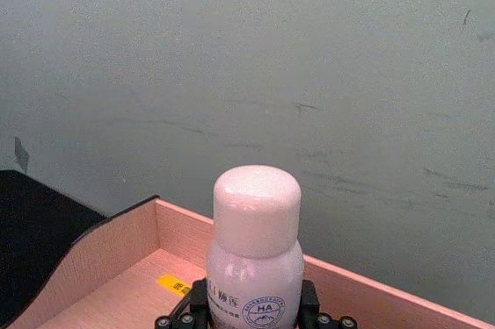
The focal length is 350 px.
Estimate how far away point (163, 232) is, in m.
0.330
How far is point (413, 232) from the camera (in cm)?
27.4
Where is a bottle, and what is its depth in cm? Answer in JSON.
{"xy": [255, 258], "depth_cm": 12.4}
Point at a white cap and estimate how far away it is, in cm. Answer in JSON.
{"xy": [255, 196], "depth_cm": 11.5}
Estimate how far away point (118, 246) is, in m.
0.298
